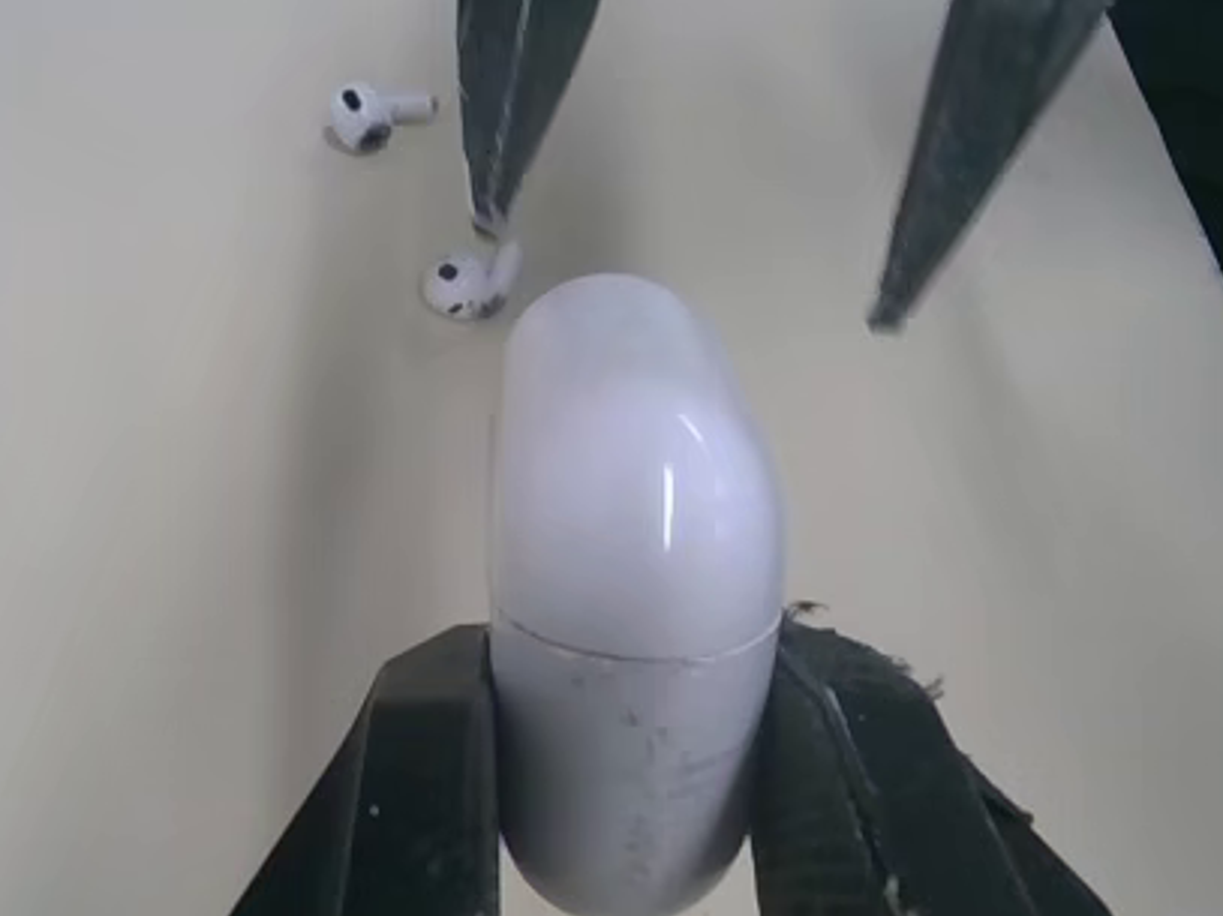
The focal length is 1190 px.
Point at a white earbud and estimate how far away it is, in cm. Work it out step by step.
Position in the image: (365, 115)
Edges: (332, 118), (431, 118)
Span in the image = 431 − 332 = 99 px
True span ≈ 2.4 cm
Distance = focal length × true span ÷ span in the image = 1190 × 2.4 ÷ 99 = 28.8 cm
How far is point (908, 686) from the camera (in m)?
0.075
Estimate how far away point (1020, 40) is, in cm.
10.4
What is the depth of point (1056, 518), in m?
0.251
